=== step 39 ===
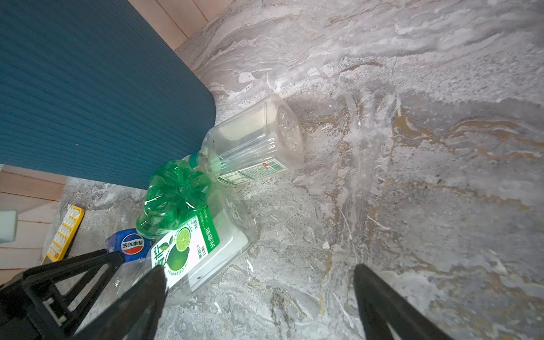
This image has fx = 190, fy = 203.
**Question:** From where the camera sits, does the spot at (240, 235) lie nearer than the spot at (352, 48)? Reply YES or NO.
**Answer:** YES.

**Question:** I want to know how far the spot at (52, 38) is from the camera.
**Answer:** Approx. 14.0 cm.

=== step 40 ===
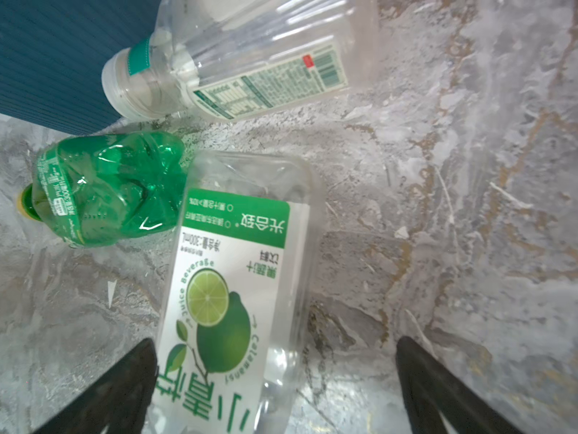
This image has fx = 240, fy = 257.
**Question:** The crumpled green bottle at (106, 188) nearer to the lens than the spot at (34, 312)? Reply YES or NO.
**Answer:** YES.

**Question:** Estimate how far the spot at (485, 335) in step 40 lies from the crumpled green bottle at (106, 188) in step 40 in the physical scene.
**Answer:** Approx. 19.1 cm.

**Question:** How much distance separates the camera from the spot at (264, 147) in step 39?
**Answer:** Approx. 15.9 cm.

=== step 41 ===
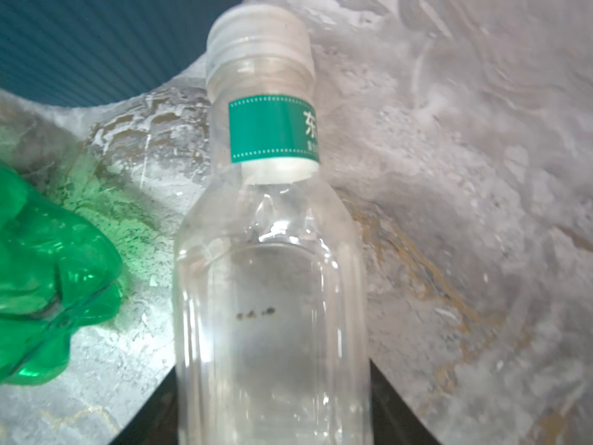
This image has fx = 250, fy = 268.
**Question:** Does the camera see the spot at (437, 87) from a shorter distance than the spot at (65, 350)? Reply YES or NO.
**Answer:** NO.

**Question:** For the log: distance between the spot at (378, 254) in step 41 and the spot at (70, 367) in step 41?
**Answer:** Approx. 16.2 cm.

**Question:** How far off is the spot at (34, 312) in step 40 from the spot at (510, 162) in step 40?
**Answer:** Approx. 35.4 cm.

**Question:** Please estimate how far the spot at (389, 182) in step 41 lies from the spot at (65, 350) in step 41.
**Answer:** Approx. 15.8 cm.

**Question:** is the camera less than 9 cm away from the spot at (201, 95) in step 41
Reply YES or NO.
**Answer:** NO.

